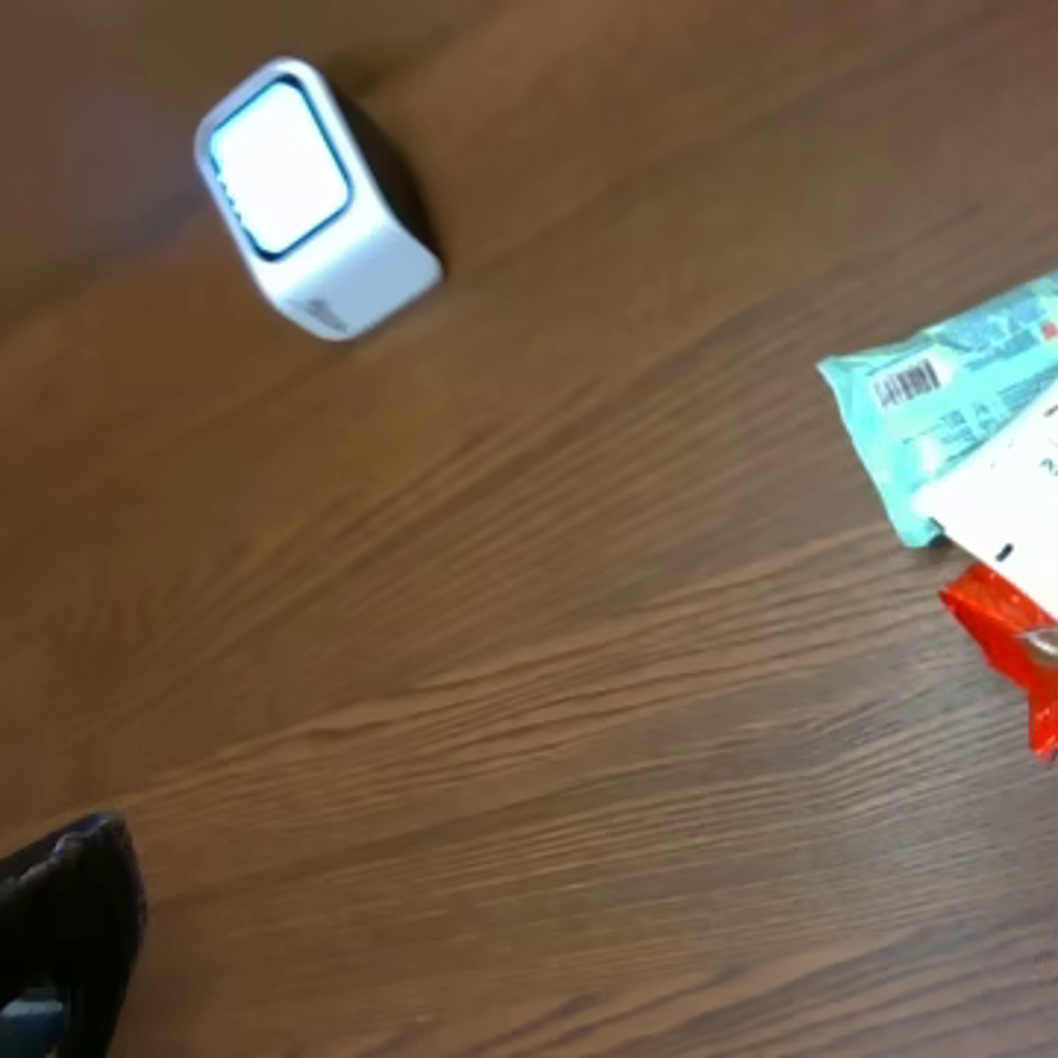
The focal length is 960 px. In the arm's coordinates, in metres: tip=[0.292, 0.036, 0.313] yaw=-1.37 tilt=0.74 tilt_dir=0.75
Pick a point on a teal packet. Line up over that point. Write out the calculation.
Teal packet: pixel (930, 392)
Spot straight below the gripper: (952, 748)
Error right in the image ≈ 0.005 m (measured parallel to the ground, though from here the point appears left of the landing spot)
Error up in the image ≈ 0.138 m
Image right, in the arm's axes = (cos(yaw), sin(yaw)) = (cos(-1.37), sin(-1.37)) = (0.199, -0.980)
Image up, in the arm's axes = (-sin(yaw), cos(yaw)) = (0.980, 0.199)
Move = error right * image right + error up * image up = 0.005 * (0.199, -0.980) + 0.138 * (0.980, 0.199) = (0.136, 0.023) m
Target = tip + move = (0.292, 0.036) + (0.136, 0.023) = (0.428, 0.059) m
Distance to move = sqrt(0.136^2 + 0.023^2) = 0.138 m
Lined up before the move (within 0.02 m)? 0.138 >= 0.02, so no
